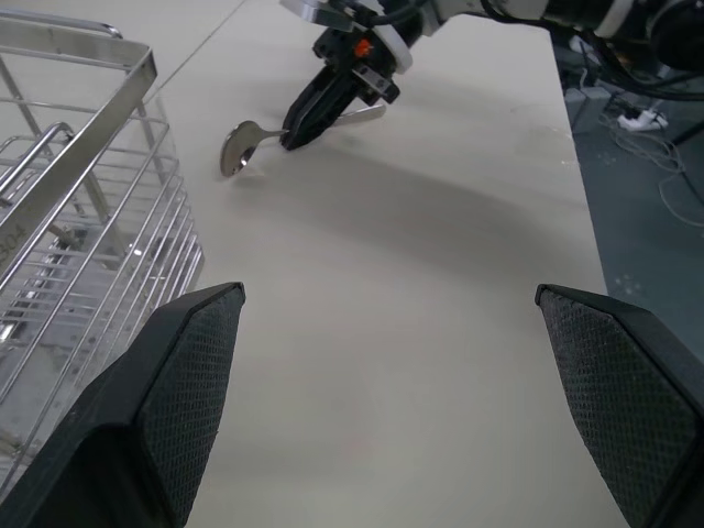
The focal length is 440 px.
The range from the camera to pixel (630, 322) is 7.2 cm.
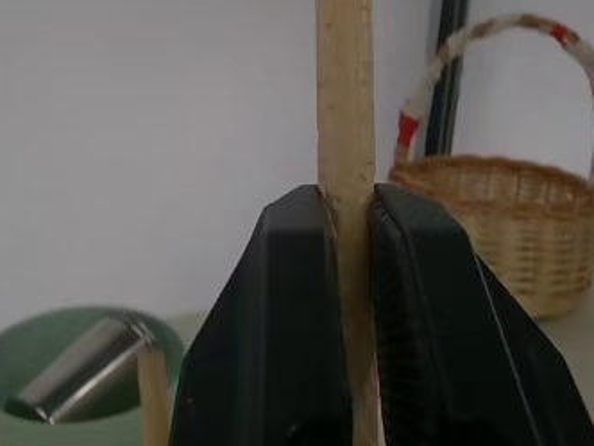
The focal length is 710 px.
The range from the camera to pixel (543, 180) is 72.0 cm.
